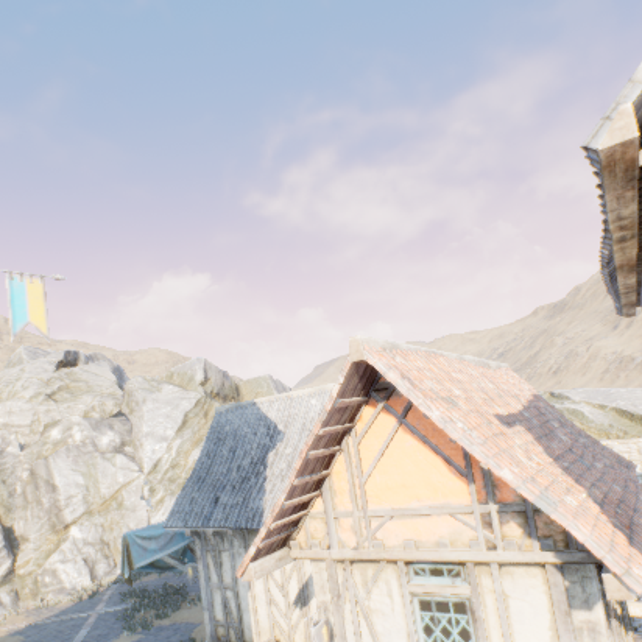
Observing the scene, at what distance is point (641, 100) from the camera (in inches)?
150

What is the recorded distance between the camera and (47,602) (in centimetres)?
1804

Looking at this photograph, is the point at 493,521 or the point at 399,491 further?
the point at 399,491

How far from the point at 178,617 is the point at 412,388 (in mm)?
13760

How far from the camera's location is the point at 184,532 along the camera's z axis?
1294cm

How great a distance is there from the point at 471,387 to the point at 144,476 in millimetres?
28928

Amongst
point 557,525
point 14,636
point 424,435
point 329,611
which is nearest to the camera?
point 557,525

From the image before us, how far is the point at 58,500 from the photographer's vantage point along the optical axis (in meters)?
31.0

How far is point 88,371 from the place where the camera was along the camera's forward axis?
41.8 metres

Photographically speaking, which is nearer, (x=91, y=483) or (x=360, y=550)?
(x=360, y=550)

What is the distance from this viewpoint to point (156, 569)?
15026 millimetres

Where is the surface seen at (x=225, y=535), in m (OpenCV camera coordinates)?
(-2.38, 5.32, 11.64)

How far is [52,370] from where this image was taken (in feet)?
132

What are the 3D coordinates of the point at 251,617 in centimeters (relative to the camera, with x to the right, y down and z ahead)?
(-165, 704, 1095)

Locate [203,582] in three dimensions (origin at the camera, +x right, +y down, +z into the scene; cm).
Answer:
(-301, 669, 1188)

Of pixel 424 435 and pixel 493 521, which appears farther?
pixel 424 435

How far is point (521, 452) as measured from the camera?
263 inches

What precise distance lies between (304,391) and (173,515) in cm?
466

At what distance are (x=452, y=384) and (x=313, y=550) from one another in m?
3.37

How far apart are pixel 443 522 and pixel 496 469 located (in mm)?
1540

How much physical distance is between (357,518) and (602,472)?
482 cm

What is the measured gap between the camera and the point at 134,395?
37416 mm

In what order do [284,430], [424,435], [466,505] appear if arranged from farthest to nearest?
[284,430]
[424,435]
[466,505]
